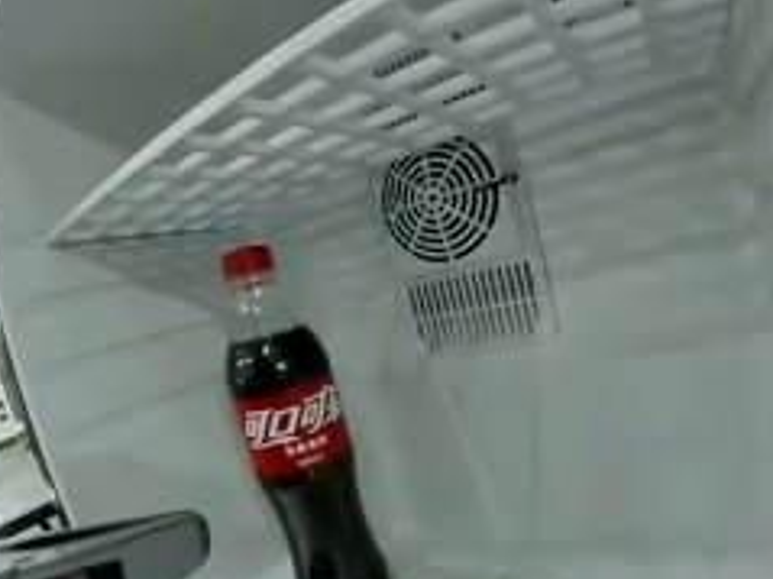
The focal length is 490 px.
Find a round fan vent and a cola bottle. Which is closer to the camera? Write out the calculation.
Round fan vent: at (441, 195), depth ≈ 29.2 cm
Cola bottle: at (292, 412), depth ≈ 26.6 cm
Compare the depths: 26.6 < 29.2
Closer to the camera: cola bottle
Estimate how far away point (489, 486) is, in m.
0.345
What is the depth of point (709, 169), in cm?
22.3
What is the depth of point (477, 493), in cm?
35.3
